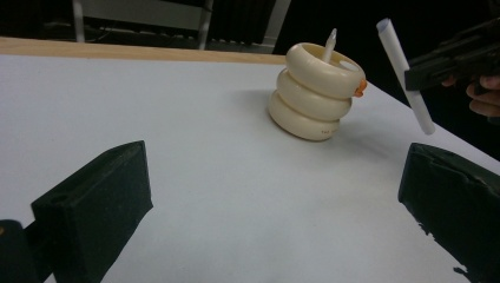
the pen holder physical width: 3.8 in
